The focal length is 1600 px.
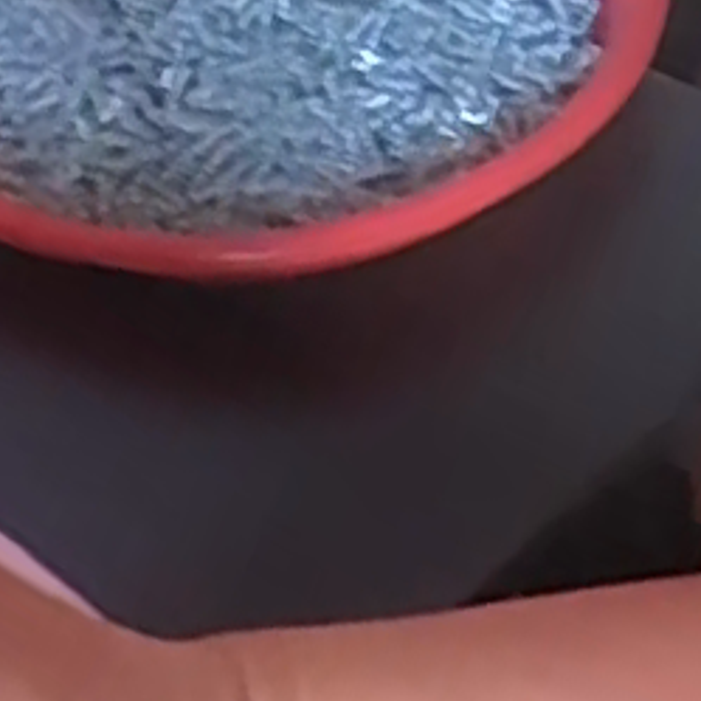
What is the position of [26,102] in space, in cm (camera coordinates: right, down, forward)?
(-9.0, -6.9, 44.0)

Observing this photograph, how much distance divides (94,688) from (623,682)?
0.100 meters

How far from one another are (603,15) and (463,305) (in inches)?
3.76

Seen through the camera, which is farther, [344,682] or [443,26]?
[443,26]

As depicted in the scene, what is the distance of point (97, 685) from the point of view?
0.261 meters

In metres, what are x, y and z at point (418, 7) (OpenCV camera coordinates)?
(0.019, -0.097, 0.451)

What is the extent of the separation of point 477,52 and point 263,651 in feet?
0.713

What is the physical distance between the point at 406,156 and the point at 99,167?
0.083m

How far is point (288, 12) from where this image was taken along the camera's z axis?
44.5 cm

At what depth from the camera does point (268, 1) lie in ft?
1.467

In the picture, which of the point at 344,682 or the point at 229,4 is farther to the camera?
the point at 229,4

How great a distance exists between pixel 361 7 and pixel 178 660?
8.98 inches

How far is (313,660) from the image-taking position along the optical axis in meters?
0.294

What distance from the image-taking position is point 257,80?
1.425 ft

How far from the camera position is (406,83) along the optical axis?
0.438 metres

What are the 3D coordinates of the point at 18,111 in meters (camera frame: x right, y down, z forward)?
(-0.093, -0.067, 0.442)

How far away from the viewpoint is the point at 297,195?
0.420 m

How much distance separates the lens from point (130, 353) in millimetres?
439

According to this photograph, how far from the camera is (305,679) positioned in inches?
11.36

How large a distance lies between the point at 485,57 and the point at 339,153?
56 millimetres
